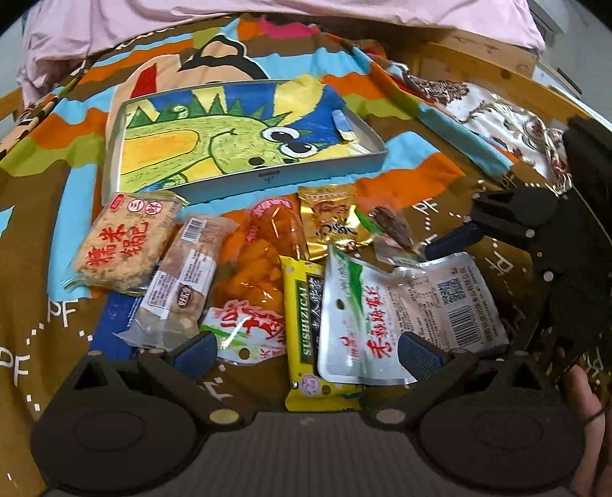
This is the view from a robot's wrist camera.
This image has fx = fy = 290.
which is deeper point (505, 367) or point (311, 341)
Point (311, 341) is further away.
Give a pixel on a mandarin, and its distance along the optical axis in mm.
I can't answer that: there isn't a mandarin in the photo.
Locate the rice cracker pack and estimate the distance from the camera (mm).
(124, 244), 189 mm
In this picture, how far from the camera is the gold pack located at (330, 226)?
It's about 254 mm away.
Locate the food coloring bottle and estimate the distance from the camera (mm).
I don't see the food coloring bottle anywhere in the frame.
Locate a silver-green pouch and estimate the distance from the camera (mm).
(386, 306), 208 mm
